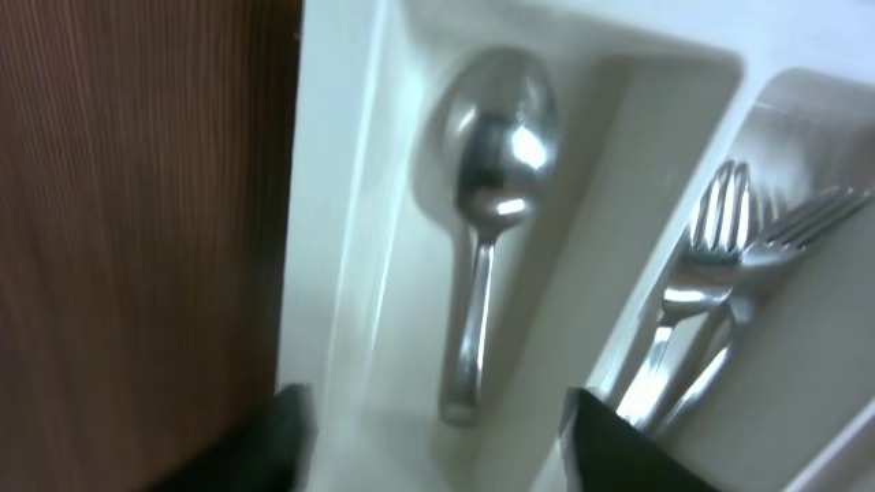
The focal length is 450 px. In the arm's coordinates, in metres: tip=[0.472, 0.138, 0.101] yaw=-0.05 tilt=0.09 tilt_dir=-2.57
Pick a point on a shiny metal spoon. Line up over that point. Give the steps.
Shiny metal spoon: at (502, 120)
Where the gripper would land: (453, 208)
Gap right in the image ~ 0.018 m
Gap up in the image ~ 0.040 m
Image right, in the arm's axes = (cos(yaw), sin(yaw)) = (cos(-0.05), sin(-0.05)) = (0.999, -0.050)
Image up, in the arm's axes = (-sin(yaw), cos(yaw)) = (0.050, 0.999)
Move = gap right * image right + gap up * image up = 0.018 * (0.999, -0.050) + 0.040 * (0.050, 0.999) = (0.020, 0.039) m
Goal = tip + move = (0.472, 0.138) + (0.020, 0.039) = (0.492, 0.177) m
Length of the move = sqrt(0.020**2 + 0.039**2) = 0.044 m
Lined up before moving (within 0.02 m)? 0.044 >= 0.02, so no
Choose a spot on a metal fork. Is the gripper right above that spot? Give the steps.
Metal fork: at (775, 250)
Where the gripper would land: (453, 208)
Gap right in the image ~ 0.137 m
Gap up in the image ~ -0.012 m
Image right, in the arm's axes = (cos(yaw), sin(yaw)) = (cos(-0.05), sin(-0.05)) = (0.999, -0.050)
Image up, in the arm's axes = (-sin(yaw), cos(yaw)) = (0.050, 0.999)
Move = gap right * image right + gap up * image up = 0.137 * (0.999, -0.050) + (-0.012) * (0.050, 0.999) = (0.136, -0.019) m
Goal = tip + move = (0.472, 0.138) + (0.136, -0.019) = (0.608, 0.119) m
Length of the move = sqrt(0.136**2 + (-0.019)**2) = 0.137 m
Lined up (within 0.02 m)? 0.137 >= 0.02, so no
